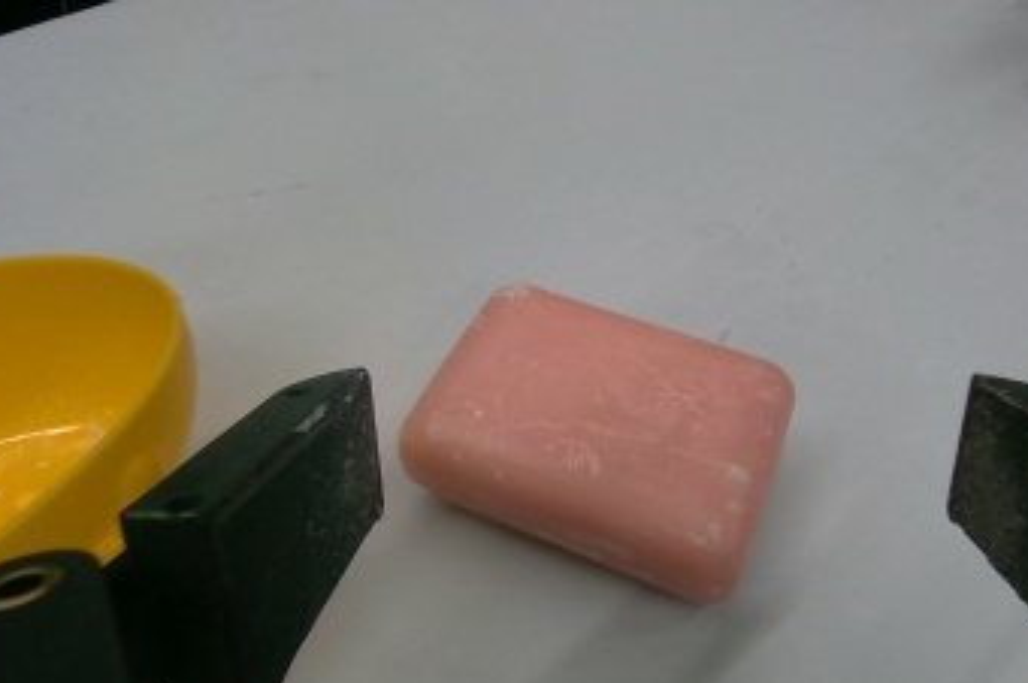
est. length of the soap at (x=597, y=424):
2.9 inches
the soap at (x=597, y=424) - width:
2.0 inches
